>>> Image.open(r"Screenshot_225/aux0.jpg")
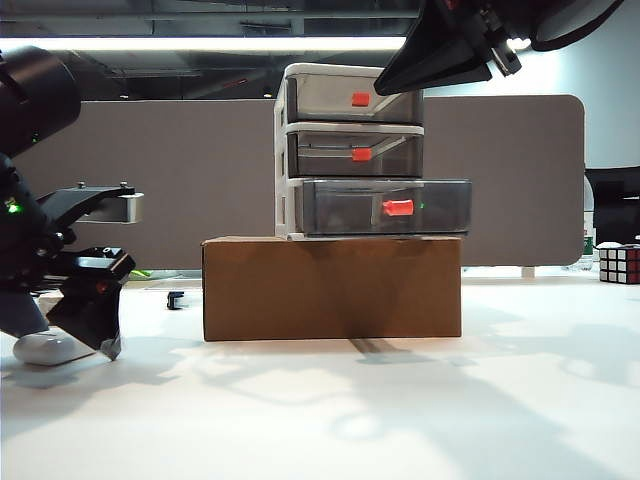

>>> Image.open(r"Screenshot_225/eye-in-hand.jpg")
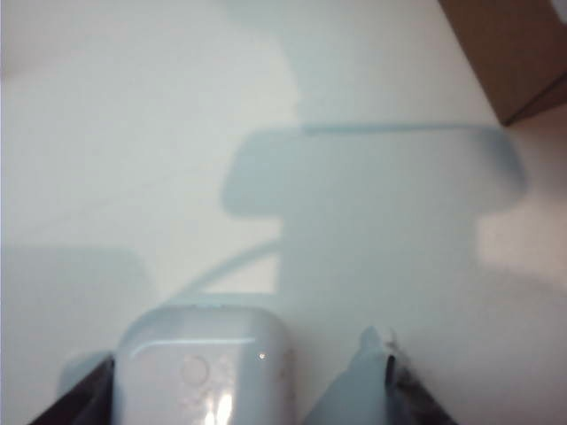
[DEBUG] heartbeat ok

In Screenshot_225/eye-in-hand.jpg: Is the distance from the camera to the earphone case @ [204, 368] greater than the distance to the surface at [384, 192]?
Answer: No.
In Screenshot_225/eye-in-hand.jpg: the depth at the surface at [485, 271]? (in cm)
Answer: That's 10.8 cm.
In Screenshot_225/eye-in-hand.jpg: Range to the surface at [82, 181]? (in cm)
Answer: Somewhere near 11.6 cm.
